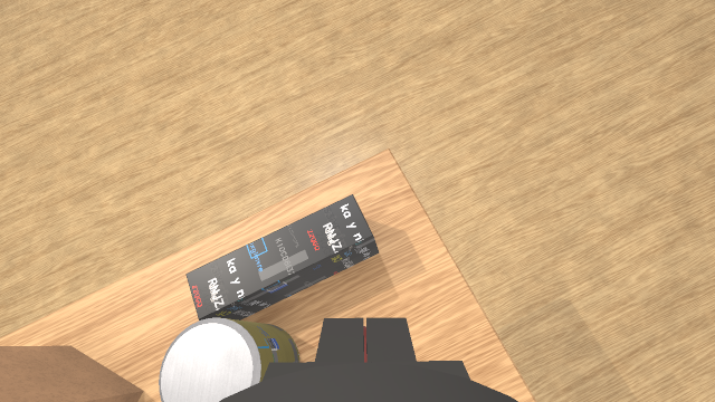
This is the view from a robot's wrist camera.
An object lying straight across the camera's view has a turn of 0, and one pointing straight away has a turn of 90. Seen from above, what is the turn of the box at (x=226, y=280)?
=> 25 deg
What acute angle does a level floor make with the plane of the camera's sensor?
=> 21 deg
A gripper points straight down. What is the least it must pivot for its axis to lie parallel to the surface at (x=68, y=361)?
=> 0 deg
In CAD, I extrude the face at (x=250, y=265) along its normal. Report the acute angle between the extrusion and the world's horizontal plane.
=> 90 deg
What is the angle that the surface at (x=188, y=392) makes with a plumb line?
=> 90 deg
